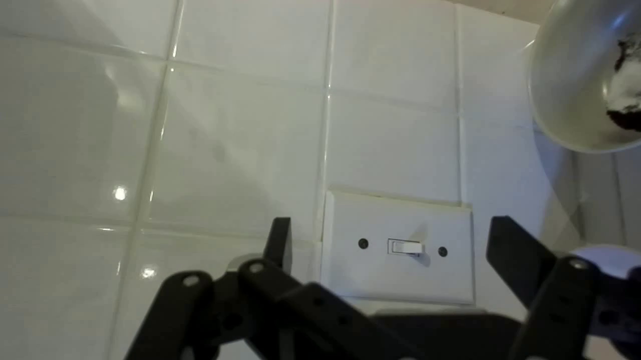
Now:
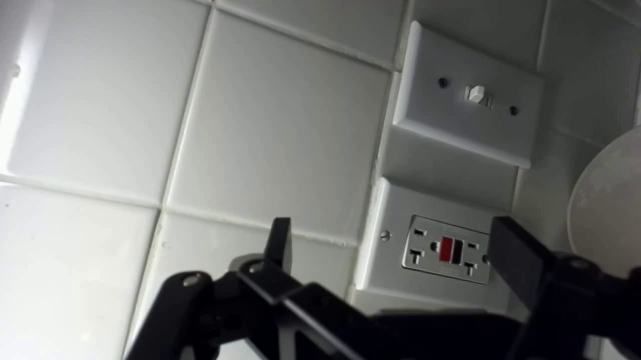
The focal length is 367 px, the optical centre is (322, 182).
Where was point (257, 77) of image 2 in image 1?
hidden
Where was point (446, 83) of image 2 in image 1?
[367, 242]
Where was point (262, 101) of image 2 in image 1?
hidden
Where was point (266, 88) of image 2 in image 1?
hidden
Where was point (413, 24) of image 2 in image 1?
[327, 193]
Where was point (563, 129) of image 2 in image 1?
hidden
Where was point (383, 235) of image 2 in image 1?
out of view
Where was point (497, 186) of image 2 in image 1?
hidden
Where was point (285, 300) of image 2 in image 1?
on the gripper
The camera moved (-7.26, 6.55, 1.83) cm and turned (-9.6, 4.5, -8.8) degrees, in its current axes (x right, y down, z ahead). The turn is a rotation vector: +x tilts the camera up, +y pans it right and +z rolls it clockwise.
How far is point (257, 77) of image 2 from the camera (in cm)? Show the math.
Match in image 1: hidden, so can't triangulate
Estimated depth: about 20.4 cm
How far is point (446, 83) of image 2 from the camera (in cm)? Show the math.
Match in image 1: (367, 242)
Lens distortion: small
With the camera's turn undone = (367, 242) rotated by (9.6, -4.5, 8.8) degrees = (333, 184)
Parallax in x = 333 - 446 = -113 px
Pixels from centre = 333 - 322 = 11 px
Depth = (focal length * move right - pixels from centre * move ahead) / parallax = (367 * (-7.26) - 11 * 1.83) / (-113) = (-2664.42 - 20.13) / (-113) = -2684.55 / (-113) = 23.8 cm
